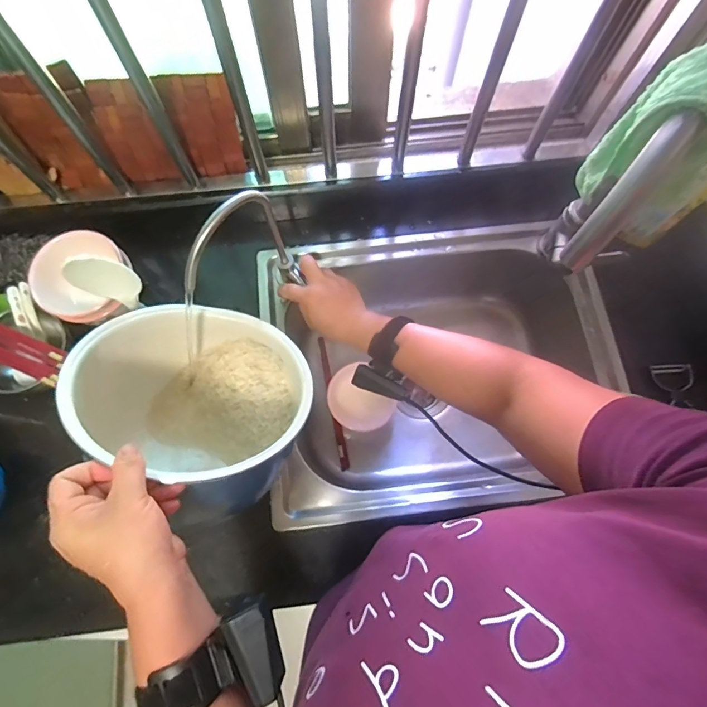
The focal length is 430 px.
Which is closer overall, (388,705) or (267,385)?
(388,705)

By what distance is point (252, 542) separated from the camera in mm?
535

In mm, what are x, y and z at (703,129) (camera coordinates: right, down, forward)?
(233, -149, 289)

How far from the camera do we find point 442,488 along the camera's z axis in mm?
580

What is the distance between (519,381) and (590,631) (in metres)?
0.244

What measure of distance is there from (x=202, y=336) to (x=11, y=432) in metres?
0.398

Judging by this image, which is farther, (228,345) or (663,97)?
(228,345)

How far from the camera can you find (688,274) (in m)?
0.600

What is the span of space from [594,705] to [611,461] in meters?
0.151

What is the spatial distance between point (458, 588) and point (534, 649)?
5.2cm

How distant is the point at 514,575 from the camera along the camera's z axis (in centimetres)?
23.4

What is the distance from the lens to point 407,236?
674 mm

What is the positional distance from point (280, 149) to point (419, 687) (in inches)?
26.02

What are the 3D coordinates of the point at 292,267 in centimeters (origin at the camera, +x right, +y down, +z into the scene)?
(-8.7, -12.3, 61.6)

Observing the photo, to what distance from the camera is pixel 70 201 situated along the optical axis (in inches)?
25.12

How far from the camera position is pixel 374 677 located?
23.2 centimetres

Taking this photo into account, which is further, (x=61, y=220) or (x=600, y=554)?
(x=61, y=220)

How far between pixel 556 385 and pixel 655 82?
0.794ft

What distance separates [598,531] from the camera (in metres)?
0.234

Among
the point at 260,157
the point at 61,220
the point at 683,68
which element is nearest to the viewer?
the point at 683,68

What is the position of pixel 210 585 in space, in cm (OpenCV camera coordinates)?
(-17.7, 28.7, 53.4)

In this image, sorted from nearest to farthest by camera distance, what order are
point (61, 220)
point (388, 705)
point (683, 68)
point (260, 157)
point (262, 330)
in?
point (388, 705), point (683, 68), point (262, 330), point (260, 157), point (61, 220)

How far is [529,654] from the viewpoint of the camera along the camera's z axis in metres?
0.204
